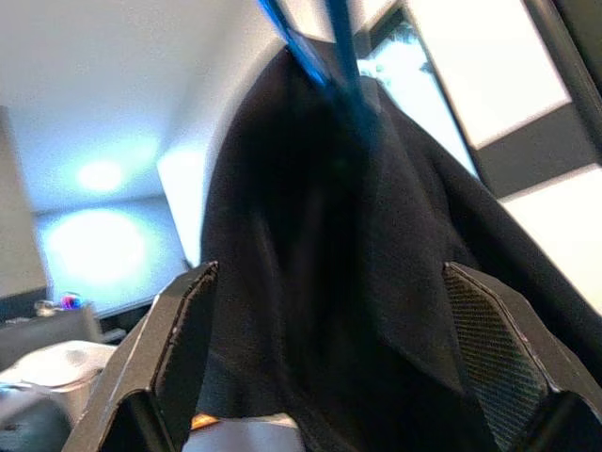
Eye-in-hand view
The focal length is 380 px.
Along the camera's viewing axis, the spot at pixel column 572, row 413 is 6.6 centimeters out.
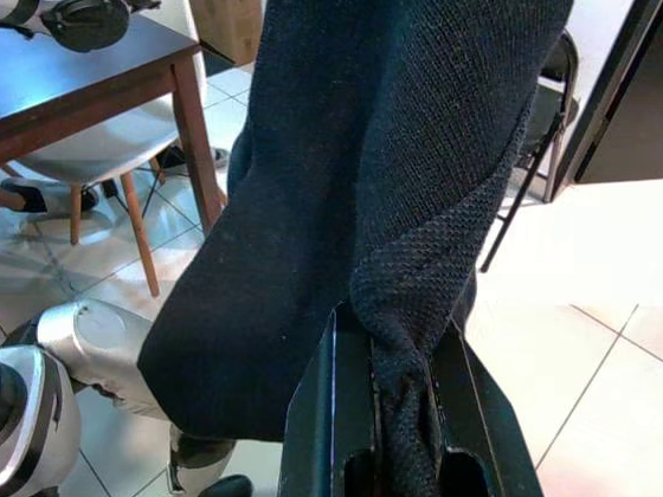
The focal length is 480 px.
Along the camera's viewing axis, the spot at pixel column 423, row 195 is 7.1 centimeters out.
